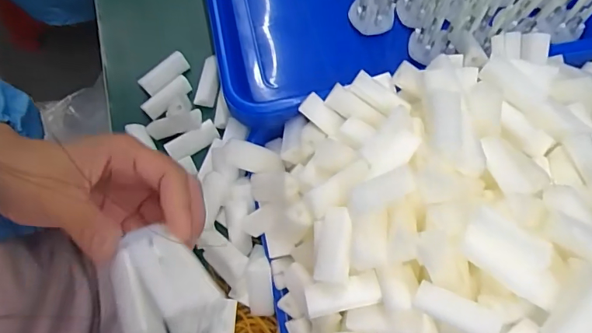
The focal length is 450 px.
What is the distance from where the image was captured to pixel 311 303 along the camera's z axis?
0.273 m

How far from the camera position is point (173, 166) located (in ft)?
0.870

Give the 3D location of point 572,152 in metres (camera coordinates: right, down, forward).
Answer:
(0.189, -0.010, 0.307)

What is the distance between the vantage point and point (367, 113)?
12.56 inches

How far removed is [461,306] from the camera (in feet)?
0.800

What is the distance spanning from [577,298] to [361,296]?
114mm

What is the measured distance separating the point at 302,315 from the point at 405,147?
0.442 ft

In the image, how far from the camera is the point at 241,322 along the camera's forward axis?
34.3 cm

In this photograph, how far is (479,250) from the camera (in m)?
0.251

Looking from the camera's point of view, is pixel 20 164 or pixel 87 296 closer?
pixel 20 164

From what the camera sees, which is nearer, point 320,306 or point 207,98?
point 320,306

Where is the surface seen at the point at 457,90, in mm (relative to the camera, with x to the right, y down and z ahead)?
(104, -49, 290)

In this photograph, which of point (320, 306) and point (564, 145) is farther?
point (564, 145)

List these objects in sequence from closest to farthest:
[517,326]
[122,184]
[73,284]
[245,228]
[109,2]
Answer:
1. [517,326]
2. [122,184]
3. [245,228]
4. [73,284]
5. [109,2]

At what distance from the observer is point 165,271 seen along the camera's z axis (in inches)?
8.83

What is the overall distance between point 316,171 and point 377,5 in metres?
0.174

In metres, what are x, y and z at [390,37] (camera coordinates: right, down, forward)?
(0.083, -0.113, 0.397)

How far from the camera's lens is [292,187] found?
0.309m

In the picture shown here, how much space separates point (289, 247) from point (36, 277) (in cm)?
19.0

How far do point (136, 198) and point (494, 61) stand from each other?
0.263 meters

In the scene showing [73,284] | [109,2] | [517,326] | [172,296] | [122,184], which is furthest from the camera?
[109,2]

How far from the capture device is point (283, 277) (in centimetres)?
32.2

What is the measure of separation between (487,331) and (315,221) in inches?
4.50
